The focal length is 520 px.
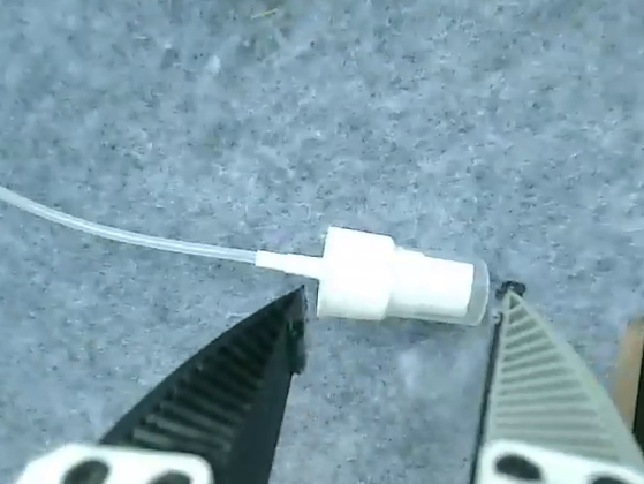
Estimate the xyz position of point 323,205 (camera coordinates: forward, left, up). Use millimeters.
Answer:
(136, 0, 10)

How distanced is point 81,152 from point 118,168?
0.010m

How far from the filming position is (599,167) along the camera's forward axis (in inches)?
4.84

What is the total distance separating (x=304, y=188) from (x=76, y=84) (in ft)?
0.206

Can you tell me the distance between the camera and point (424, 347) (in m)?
0.150

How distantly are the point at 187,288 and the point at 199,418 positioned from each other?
2.66 inches

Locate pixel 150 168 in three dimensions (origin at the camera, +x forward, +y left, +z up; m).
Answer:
(0.138, 0.046, 0.019)

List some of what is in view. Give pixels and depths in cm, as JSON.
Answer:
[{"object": "thin dip tube", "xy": [103, 229], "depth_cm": 14.8}]

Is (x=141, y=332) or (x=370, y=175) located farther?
(x=141, y=332)

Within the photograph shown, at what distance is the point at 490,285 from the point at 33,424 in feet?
0.536

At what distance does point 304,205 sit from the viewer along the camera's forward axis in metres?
0.137

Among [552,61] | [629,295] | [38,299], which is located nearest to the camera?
[552,61]

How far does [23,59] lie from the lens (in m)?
0.130

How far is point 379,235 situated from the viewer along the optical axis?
0.135 m

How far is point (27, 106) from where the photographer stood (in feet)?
0.443

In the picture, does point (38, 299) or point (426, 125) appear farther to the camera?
point (38, 299)

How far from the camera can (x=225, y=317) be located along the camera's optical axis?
0.510 ft

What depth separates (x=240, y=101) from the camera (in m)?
0.127
